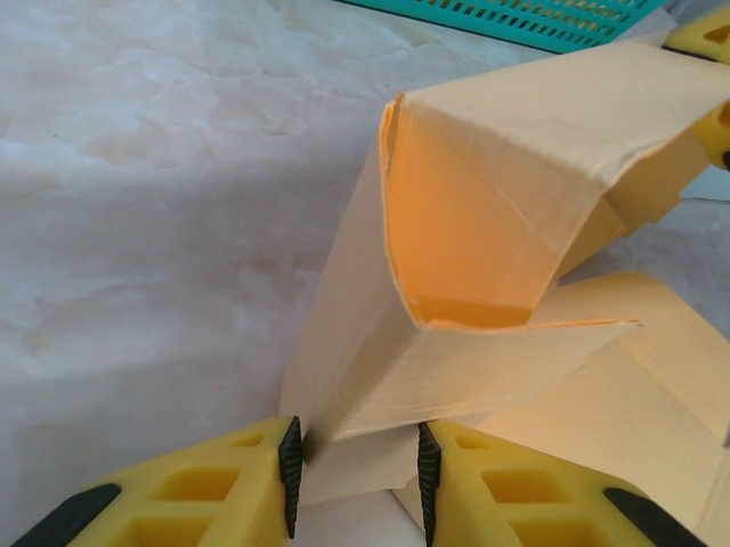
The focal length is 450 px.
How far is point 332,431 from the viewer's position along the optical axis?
0.283ft

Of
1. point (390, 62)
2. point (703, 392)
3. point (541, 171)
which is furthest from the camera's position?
point (390, 62)

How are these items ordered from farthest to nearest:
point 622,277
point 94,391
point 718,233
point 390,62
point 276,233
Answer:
1. point 718,233
2. point 390,62
3. point 622,277
4. point 276,233
5. point 94,391

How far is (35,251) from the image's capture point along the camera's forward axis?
0.14 m

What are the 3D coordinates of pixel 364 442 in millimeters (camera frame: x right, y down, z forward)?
(1, 35, 93)

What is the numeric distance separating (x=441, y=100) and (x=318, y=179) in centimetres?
13.7

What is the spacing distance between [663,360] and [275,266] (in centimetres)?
19.8

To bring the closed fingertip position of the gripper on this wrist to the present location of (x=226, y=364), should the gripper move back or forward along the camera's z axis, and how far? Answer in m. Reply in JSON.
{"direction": "forward", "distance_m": 0.055}

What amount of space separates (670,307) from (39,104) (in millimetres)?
322

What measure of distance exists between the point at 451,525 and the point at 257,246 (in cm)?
13.1

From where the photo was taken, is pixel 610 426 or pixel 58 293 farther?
pixel 610 426

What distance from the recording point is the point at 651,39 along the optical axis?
0.459 feet

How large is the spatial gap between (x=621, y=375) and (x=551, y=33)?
290 mm

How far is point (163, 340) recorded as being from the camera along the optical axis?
145 mm

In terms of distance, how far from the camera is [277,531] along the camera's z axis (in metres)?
0.07

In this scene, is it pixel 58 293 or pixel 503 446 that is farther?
pixel 58 293

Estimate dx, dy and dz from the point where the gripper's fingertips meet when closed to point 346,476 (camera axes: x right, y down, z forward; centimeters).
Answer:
(-0.4, 1.6, 2.0)

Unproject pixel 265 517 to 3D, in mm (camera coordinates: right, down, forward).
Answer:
(-13, 35, 65)

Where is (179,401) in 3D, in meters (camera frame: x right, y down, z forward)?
(-0.055, 0.038, 0.137)

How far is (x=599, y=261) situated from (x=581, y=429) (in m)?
0.11

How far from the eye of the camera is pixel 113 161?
0.569 feet

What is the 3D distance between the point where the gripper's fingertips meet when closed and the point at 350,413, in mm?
18

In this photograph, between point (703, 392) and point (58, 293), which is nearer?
point (58, 293)

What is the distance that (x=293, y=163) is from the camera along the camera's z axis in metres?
0.21

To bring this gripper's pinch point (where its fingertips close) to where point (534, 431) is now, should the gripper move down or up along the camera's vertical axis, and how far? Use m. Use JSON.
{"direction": "down", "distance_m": 0.027}

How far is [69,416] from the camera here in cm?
12.5

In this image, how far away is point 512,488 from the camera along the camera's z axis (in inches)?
2.84
